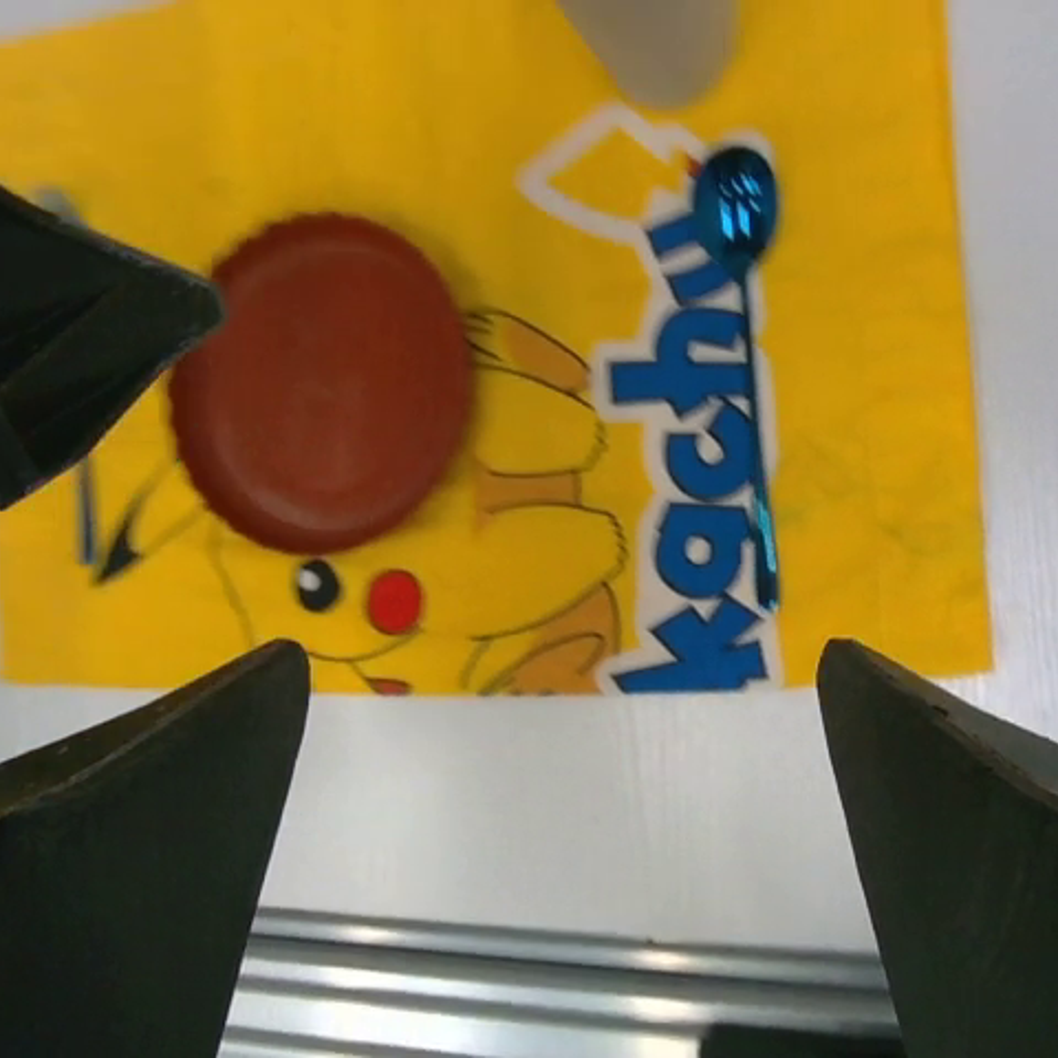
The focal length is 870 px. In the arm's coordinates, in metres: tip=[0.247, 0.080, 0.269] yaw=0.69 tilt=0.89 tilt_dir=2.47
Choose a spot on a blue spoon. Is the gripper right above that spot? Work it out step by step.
Blue spoon: at (754, 397)
Spot straight below the gripper: (702, 573)
Offset right in the picture ≈ 0.023 m
Offset up in the picture ≈ 0.082 m
Picture right, in the arm's axes = (cos(yaw), sin(yaw)) = (cos(0.69), sin(0.69)) = (0.771, 0.637)
Picture up, in the arm's axes = (-sin(yaw), cos(yaw)) = (-0.637, 0.771)
Move = offset right × picture right + offset up × picture up = 0.023 × (0.771, 0.637) + 0.082 × (-0.637, 0.771) = (-0.035, 0.078) m
New position = tip + move = (0.247, 0.080) + (-0.035, 0.078) = (0.212, 0.158) m
Length of the move = √((-0.035)² + 0.078²) = 0.085 m
Lined up (within 0.02 m)? 0.085 ≥ 0.02, so no
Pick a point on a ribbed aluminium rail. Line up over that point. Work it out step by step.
Ribbed aluminium rail: at (538, 970)
Spot straight below the gripper: (702, 573)
Offset right in the picture ≈ -0.081 m
Offset up in the picture ≈ -0.203 m
Picture right, in the arm's axes = (cos(yaw), sin(yaw)) = (cos(0.69), sin(0.69)) = (0.771, 0.637)
Picture up, in the arm's axes = (-sin(yaw), cos(yaw)) = (-0.637, 0.771)
Move = offset right × picture right + offset up × picture up = -0.081 × (0.771, 0.637) + (-0.203) × (-0.637, 0.771) = (0.067, -0.208) m
New position = tip + move = (0.247, 0.080) + (0.067, -0.208) = (0.314, -0.128) m
Length of the move = √(0.067² + (-0.208)²) = 0.219 m
Lined up already (within 0.02 m)? 0.219 ≥ 0.02, so no
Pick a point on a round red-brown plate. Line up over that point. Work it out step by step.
Round red-brown plate: at (325, 413)
Spot straight below the gripper: (702, 573)
Offset right in the picture ≈ -0.197 m
Offset up in the picture ≈ 0.080 m
Picture right, in the arm's axes = (cos(yaw), sin(yaw)) = (cos(0.69), sin(0.69)) = (0.771, 0.637)
Picture up, in the arm's axes = (-sin(yaw), cos(yaw)) = (-0.637, 0.771)
Move = offset right × picture right + offset up × picture up = -0.197 × (0.771, 0.637) + 0.080 × (-0.637, 0.771) = (-0.203, -0.064) m
New position = tip + move = (0.247, 0.080) + (-0.203, -0.064) = (0.044, 0.016) m
Length of the move = √((-0.203)² + (-0.064)²) = 0.213 m
Lined up already (within 0.02 m)? 0.213 ≥ 0.02, so no
